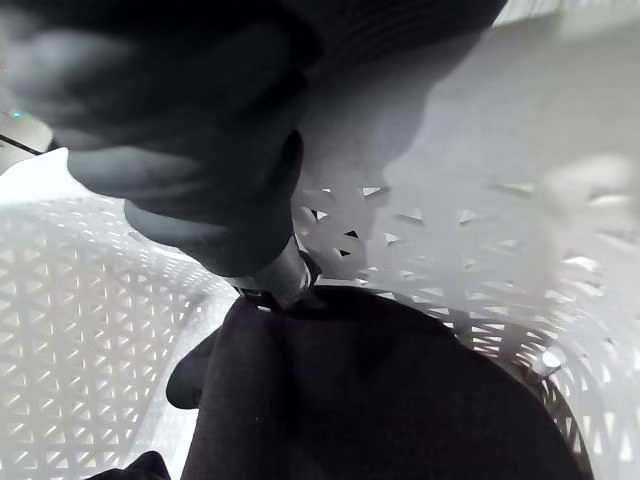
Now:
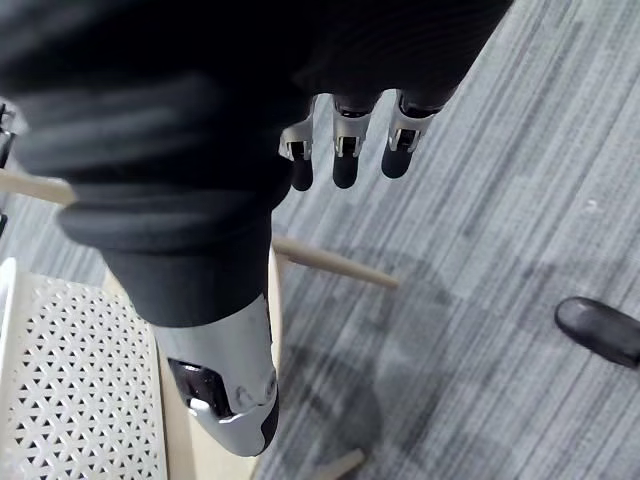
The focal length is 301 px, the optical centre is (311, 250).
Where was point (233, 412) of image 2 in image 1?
on the gripper
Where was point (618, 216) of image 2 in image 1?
out of view
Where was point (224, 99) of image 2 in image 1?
on the gripper
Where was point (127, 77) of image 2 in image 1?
on the gripper
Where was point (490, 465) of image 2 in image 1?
out of view
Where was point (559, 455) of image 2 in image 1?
out of view
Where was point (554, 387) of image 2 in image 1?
out of view
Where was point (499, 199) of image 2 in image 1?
out of view
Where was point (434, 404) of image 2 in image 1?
out of view
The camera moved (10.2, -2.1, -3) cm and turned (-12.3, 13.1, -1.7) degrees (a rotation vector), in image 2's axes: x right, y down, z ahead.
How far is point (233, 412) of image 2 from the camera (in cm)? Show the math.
In image 1: it moves with the camera, so can't triangulate
Estimated depth ≈ 7.4 cm
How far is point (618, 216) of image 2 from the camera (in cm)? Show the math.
In image 1: out of view, so can't triangulate
Estimated depth ≈ 46.6 cm
